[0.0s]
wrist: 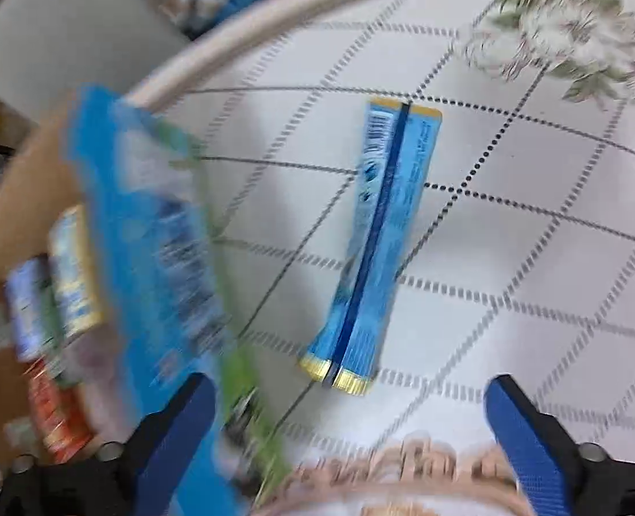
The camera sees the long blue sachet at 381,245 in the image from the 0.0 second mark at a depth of 18.5 cm.
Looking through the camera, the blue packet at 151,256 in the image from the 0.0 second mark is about 15.9 cm away.
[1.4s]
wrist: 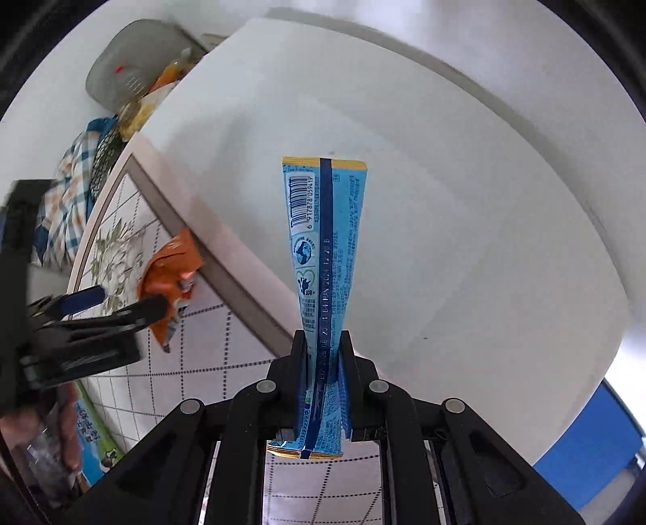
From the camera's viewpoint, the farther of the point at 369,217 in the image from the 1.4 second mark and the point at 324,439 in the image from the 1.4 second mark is the point at 369,217 in the image from the 1.4 second mark.
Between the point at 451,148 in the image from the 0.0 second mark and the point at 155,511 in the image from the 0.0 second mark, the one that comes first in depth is the point at 155,511 in the image from the 0.0 second mark.
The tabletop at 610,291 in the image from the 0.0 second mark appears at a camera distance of 15.4 cm.
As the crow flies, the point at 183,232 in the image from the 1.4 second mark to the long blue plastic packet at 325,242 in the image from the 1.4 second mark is 16.3 cm.
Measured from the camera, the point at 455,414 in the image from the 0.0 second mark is 18.1 cm away.
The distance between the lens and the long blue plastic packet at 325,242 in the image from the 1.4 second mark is 9.5 cm.
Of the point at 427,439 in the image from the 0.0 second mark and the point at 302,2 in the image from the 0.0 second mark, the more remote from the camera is the point at 302,2 in the image from the 0.0 second mark.
